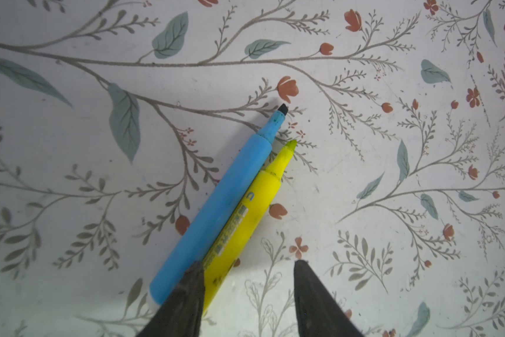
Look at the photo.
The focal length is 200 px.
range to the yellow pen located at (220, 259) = 4.0 inches
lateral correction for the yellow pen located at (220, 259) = Left
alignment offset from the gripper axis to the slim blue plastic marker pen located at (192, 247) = 1.1 inches to the left; 0.2 inches up
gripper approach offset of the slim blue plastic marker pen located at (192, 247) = 0.4 inches
